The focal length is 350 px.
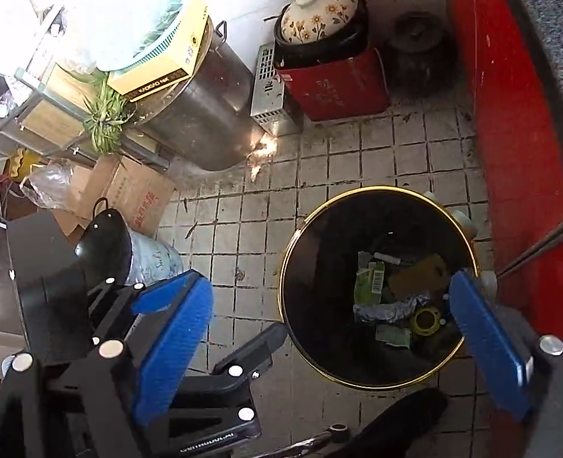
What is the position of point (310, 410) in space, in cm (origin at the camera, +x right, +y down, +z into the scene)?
(6.2, 51.0, 87.5)

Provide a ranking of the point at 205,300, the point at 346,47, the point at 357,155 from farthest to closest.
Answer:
1. the point at 357,155
2. the point at 346,47
3. the point at 205,300

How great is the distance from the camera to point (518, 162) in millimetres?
354

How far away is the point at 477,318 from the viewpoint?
88mm

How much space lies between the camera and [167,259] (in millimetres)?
1117

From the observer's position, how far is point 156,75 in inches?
31.02

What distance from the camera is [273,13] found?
0.930 meters

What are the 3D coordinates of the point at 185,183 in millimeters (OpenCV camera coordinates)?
(-372, -164, 1288)

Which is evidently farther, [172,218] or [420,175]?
[172,218]

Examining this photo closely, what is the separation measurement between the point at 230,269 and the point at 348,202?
722mm

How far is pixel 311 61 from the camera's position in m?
0.805

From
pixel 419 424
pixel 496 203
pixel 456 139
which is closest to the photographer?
pixel 496 203

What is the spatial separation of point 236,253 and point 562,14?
105.1cm

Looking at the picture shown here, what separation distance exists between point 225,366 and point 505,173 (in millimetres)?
480

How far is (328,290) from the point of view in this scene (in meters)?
0.564

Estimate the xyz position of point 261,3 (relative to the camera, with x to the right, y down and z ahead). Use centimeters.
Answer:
(-8.4, -67.6, 89.7)

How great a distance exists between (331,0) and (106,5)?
56.9cm

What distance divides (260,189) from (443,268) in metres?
0.700

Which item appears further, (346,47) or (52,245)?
(346,47)

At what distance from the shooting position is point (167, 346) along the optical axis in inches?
3.44

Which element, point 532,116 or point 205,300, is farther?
point 532,116

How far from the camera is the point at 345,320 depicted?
59.2 centimetres

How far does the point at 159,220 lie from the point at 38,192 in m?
0.621
